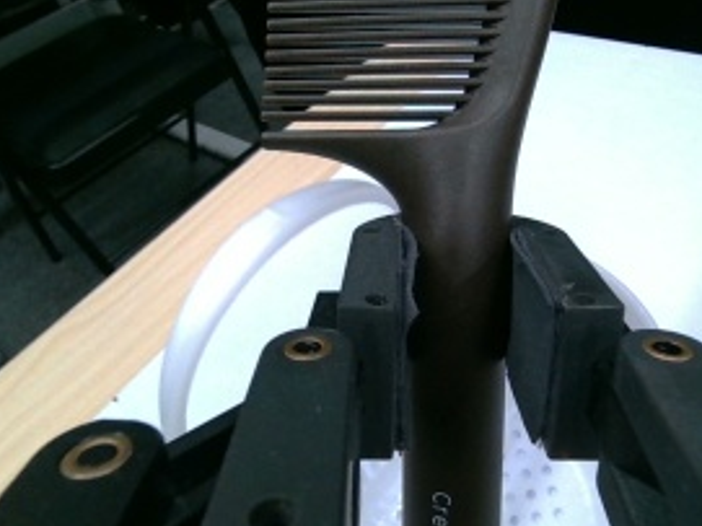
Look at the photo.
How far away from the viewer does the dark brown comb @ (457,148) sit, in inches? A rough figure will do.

Approximately 4 in

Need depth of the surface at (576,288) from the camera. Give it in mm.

Approximately 79 mm

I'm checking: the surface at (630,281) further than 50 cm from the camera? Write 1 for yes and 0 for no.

0

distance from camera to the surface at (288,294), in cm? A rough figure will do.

Approximately 30 cm

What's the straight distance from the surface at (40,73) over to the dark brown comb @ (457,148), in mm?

Approximately 1230 mm

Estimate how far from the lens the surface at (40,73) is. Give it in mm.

Approximately 1118 mm

